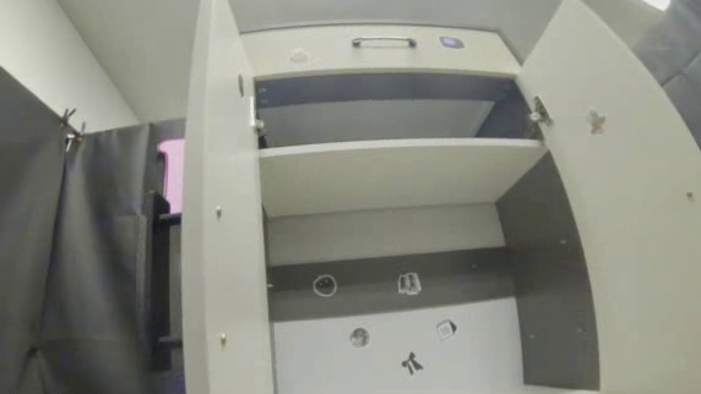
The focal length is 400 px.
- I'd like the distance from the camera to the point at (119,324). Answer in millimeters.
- 761 mm
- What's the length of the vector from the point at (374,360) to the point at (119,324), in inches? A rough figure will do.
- 24 in
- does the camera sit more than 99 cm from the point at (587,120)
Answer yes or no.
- No
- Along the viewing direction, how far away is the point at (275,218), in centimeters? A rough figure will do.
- 77 cm
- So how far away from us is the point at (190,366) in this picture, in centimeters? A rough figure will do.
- 18 cm
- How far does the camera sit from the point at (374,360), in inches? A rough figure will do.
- 26 in
